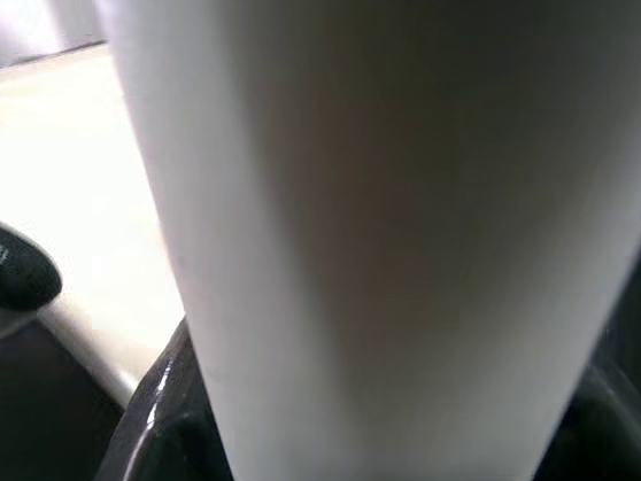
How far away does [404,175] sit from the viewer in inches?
1.75

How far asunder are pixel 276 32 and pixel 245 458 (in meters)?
0.05

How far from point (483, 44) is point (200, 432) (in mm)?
54

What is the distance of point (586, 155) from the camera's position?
0.05 metres

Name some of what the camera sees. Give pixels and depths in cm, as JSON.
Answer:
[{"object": "leg", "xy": [381, 192], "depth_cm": 4.5}]

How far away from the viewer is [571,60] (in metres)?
0.04

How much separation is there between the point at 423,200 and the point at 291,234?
1.4cm

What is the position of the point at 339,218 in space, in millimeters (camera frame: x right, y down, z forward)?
(2, -2, 47)

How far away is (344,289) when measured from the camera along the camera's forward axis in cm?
5.1

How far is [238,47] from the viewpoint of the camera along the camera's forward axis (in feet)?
0.14

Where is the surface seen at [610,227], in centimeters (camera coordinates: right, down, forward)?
(3.3, -0.1, 5.3)

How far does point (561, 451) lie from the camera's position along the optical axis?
6.1 cm

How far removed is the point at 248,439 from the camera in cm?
5.8

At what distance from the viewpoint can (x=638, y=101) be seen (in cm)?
4.7
